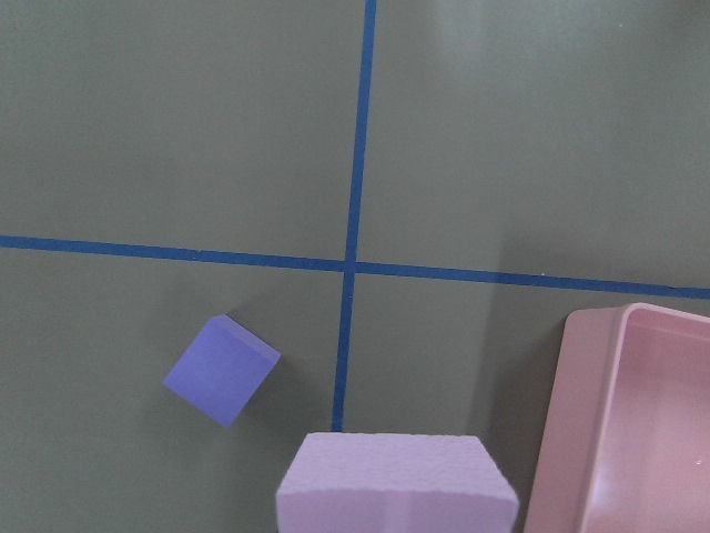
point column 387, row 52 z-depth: 0.464 m
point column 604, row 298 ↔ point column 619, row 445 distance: 0.135 m
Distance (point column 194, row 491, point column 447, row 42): 0.456 m
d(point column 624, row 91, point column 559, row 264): 0.174 m
